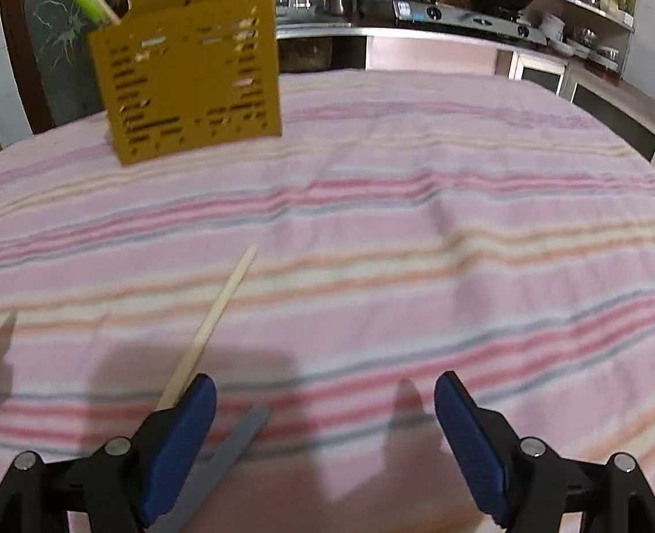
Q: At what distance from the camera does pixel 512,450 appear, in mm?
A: 70 mm.
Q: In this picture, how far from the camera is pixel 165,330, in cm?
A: 15.6 cm.
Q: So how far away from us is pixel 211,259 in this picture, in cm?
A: 18.9 cm.
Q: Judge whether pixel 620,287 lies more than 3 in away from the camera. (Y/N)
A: Y.
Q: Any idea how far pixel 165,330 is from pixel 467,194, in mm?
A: 208 mm.
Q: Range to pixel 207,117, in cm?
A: 27.2 cm.
